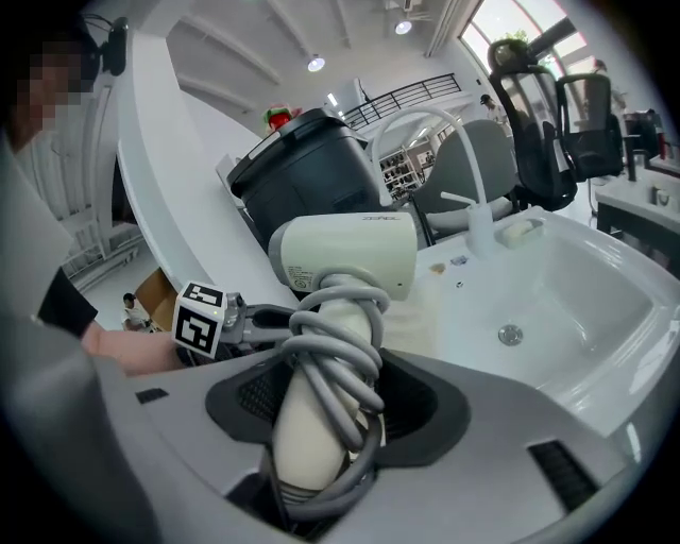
Prompt: Estimate the camera's range to point (232,286). I need it in millimetres.
Response: Point (232,286) lies at roughly 418 millimeters from the camera.

Prompt: Estimate the camera's range to point (321,390). I need it in millimetres.
Response: Point (321,390) lies at roughly 74 millimeters from the camera.

Prompt: Estimate the camera's range to point (250,162). I need it in millimetres.
Response: Point (250,162) lies at roughly 434 millimeters from the camera.

Prompt: Estimate the camera's range to point (271,191). I need it in millimetres.
Response: Point (271,191) lies at roughly 529 millimeters from the camera.

Prompt: Estimate the camera's range to point (430,149). I need it in millimetres.
Response: Point (430,149) lies at roughly 4263 millimeters from the camera.

